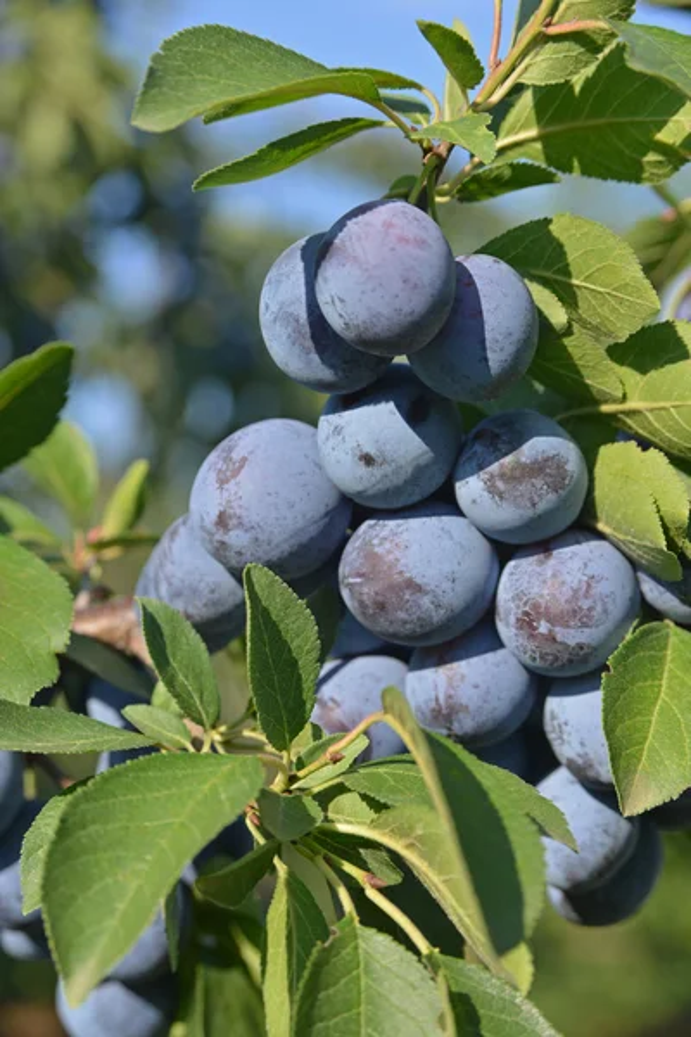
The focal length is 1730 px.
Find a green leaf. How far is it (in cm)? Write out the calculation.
Location: (434, 837)
Edges: (386, 688), (489, 965)
Apparent span = sqrt((489 - 386)^2 + (965 - 688)^2) = 296 px
Physical span ≈ 5.4 cm
Depth = focal length * physical span / apparent span = 1730 * 5.4 / 296 = 31.6 cm
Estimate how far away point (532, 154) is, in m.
0.397
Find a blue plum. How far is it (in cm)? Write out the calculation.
Location: (268, 500)
Edges: (221, 443), (320, 564)
Apparent span = sqrt((320 - 221)^2 + (564 - 443)^2) = 156 px
Physical span ≈ 3.5 cm
Depth = focal length * physical span / apparent span = 1730 * 3.5 / 156 = 38.8 cm
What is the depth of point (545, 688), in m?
0.407
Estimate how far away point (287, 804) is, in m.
0.336
